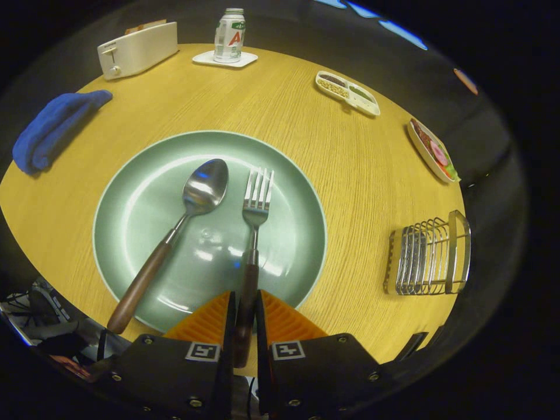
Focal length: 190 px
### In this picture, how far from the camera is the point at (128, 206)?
13.6 cm or so.

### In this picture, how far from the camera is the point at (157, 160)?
15.6 cm or so.

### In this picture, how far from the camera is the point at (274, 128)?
23.7 cm or so.

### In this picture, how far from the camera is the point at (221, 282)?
14.5 cm or so.

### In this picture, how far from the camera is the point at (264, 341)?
7.5 cm or so.

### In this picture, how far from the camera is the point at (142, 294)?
10.3 cm or so.

